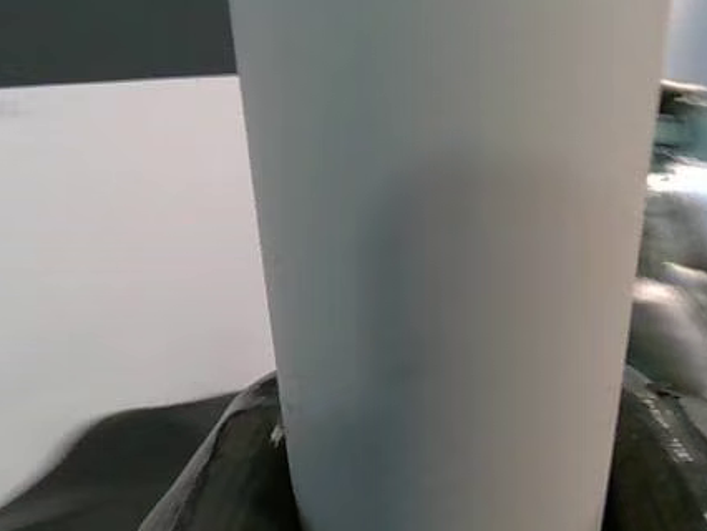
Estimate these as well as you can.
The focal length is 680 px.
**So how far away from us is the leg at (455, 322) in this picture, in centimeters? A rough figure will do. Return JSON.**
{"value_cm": 5}

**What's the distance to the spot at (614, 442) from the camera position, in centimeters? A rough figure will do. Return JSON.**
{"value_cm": 7}

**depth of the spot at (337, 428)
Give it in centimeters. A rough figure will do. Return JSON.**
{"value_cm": 6}

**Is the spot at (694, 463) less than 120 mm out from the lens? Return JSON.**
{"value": true}

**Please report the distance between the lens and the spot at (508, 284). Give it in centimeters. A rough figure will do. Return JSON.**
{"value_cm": 5}

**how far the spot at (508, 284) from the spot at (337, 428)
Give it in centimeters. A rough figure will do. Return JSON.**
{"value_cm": 2}

